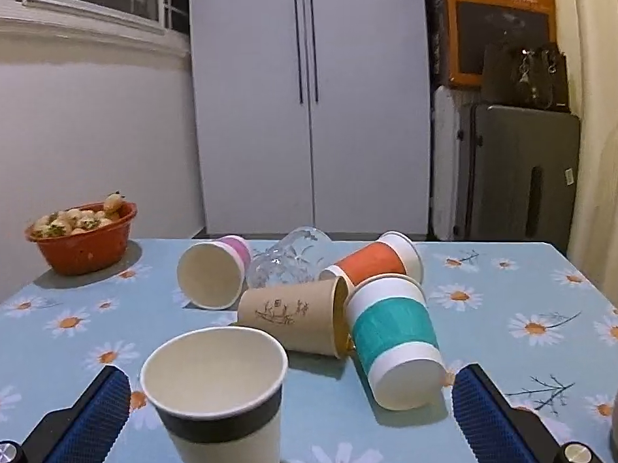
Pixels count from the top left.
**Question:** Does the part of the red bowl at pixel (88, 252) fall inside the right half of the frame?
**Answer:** no

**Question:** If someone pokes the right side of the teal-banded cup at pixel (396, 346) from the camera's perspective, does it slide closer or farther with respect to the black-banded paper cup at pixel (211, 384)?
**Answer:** closer

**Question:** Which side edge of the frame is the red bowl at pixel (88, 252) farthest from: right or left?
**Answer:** right

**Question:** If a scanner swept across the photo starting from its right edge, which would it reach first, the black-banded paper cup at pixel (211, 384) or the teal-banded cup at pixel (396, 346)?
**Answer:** the teal-banded cup

